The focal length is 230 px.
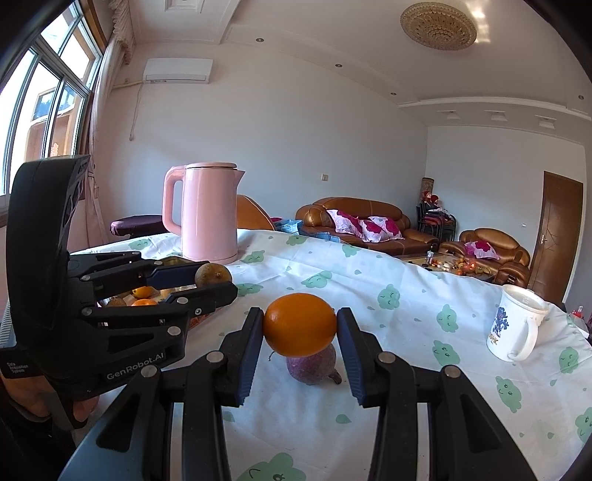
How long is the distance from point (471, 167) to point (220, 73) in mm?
4302

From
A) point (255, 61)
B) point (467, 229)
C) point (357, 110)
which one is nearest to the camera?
point (255, 61)

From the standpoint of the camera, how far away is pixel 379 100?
9.946 feet

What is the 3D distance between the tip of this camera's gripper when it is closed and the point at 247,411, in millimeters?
115

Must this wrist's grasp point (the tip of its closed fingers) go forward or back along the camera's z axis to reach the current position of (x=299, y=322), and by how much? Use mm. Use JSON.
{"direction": "back", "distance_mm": 22}

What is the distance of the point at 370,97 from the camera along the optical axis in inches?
115.79

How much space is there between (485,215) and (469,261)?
87.49 inches

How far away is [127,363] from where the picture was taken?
2.79 inches

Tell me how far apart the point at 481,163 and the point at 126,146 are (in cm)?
534.1

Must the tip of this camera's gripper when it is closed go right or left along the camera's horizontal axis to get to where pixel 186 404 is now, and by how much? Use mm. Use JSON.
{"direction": "left", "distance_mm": 34}

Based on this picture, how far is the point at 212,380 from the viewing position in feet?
0.213

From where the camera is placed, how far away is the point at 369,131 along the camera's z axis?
3.121 m

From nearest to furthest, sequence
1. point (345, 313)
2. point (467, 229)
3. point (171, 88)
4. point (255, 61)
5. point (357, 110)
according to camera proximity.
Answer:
point (345, 313)
point (171, 88)
point (255, 61)
point (357, 110)
point (467, 229)

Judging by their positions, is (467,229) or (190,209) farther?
(467,229)

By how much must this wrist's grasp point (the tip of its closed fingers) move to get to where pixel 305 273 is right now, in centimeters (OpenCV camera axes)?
(1.3, 0.3, 34.5)

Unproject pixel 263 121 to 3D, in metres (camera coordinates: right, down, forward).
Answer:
(-0.424, -1.614, 2.392)

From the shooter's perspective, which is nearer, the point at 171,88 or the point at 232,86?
the point at 171,88

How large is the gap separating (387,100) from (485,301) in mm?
4150

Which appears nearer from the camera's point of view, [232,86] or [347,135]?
[232,86]

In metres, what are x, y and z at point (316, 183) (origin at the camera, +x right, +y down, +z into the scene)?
(0.246, -0.961, 2.964)

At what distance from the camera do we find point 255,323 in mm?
104

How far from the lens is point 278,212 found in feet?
9.282

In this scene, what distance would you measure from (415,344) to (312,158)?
2.928 meters

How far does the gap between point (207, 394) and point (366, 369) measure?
0.179 feet

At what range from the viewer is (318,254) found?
50.4cm

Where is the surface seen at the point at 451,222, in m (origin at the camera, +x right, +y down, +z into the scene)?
(2.746, -0.588, 3.389)

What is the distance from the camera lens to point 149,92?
64.19 inches
